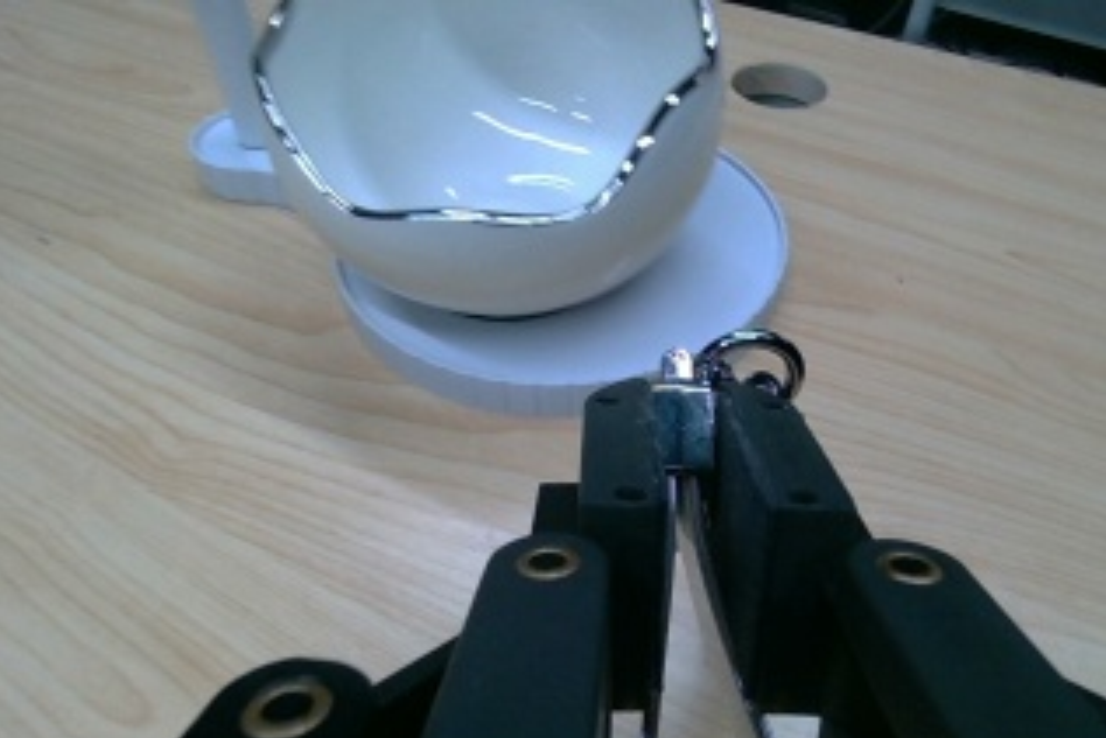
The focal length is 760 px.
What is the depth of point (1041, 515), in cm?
22.4
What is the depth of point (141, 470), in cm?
22.8
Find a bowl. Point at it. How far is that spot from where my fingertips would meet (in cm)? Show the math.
Where the fingertips would meet: at (682, 463), depth ≈ 11.2 cm
Bowl: at (495, 131), depth ≈ 27.3 cm
Ahead = object depth − fingertip depth = 27.3 − 11.2 = 16.1 cm
Right of the fingertips ≈ -5.4 cm
Down from the fingertips ≈ -11.0 cm
Total distance = √(ahead² + right² + down²) = √(16.1² + (-5.4)² + (-11.0)²) = 20.2 cm
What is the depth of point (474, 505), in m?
0.222
